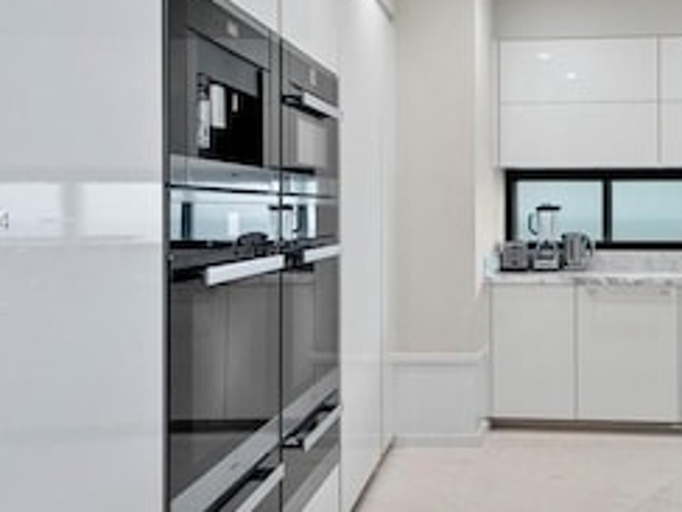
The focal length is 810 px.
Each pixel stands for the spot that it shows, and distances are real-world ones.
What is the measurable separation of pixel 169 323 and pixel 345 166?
1567mm

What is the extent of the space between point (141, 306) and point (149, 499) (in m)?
0.36

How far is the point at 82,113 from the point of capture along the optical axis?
1374 mm

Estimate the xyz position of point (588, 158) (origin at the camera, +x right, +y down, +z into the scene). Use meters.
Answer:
(1.44, -0.57, 4.51)

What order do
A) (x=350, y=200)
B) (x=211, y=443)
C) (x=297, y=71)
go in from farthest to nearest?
(x=350, y=200)
(x=297, y=71)
(x=211, y=443)

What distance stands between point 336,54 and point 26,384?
2.03m

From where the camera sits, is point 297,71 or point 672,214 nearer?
point 297,71

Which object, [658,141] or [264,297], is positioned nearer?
[264,297]

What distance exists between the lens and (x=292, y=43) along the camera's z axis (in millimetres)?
2479

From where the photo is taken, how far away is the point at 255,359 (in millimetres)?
2193

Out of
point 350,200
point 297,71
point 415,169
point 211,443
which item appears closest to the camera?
point 211,443

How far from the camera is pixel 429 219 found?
418cm

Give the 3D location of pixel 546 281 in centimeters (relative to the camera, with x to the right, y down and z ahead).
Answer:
(114, 14, 436)

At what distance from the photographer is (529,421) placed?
446cm

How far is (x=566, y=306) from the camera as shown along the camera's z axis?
435cm

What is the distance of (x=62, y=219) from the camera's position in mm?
1335

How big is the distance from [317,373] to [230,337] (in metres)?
0.82

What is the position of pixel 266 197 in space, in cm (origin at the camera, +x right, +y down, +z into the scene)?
(-17, -16, 226)

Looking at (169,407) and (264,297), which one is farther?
(264,297)

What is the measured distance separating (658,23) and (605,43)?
33 centimetres

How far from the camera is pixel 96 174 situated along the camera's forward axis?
142 cm

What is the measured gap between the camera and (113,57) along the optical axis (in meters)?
1.47

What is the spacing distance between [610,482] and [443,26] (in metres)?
2.43
